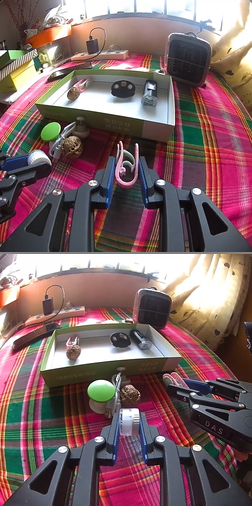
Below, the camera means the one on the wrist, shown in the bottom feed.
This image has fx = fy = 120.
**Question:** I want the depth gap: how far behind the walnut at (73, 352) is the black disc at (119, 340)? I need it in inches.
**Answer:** 2.1 inches

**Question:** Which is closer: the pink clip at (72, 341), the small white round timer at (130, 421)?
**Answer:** The small white round timer

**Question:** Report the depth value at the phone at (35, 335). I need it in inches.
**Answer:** 9.8 inches

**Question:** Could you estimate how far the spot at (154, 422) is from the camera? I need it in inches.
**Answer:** 5.9 inches

